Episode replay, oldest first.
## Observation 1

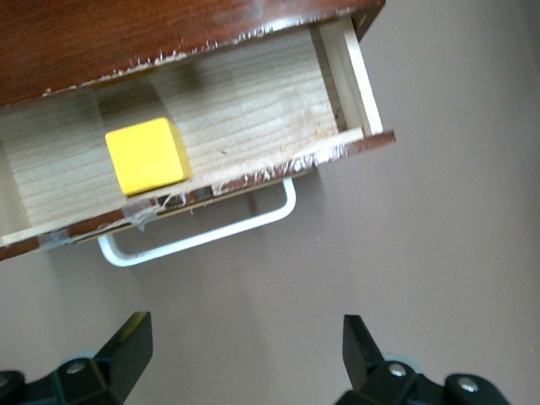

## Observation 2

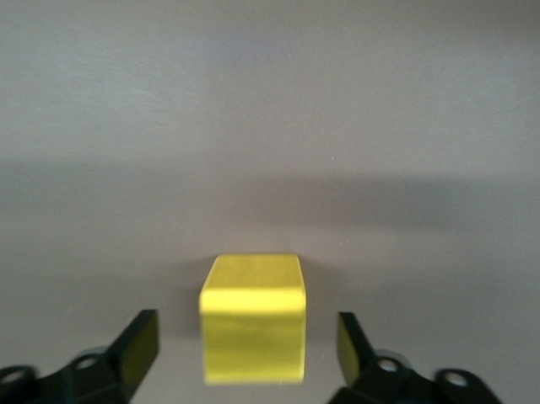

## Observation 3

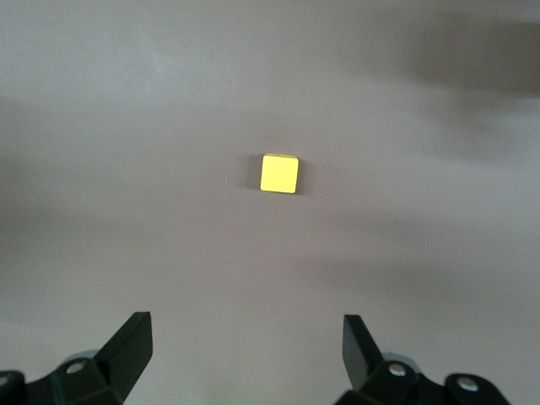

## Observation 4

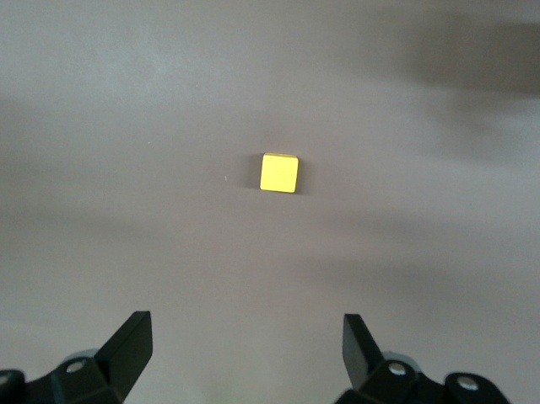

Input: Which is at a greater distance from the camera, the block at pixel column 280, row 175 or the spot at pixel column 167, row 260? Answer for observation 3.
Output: spot at pixel column 167, row 260
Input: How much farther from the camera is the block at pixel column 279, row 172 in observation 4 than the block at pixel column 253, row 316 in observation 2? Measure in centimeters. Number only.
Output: 30.6
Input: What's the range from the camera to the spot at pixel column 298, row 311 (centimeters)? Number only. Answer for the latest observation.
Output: 56.0
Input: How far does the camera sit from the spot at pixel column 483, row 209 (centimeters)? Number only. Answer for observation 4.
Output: 51.0
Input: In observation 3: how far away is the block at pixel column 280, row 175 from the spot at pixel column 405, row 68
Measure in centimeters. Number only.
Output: 23.8
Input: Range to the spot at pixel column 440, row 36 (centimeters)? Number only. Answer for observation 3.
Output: 45.7
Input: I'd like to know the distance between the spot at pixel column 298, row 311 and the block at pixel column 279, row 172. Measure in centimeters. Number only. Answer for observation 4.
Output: 25.3
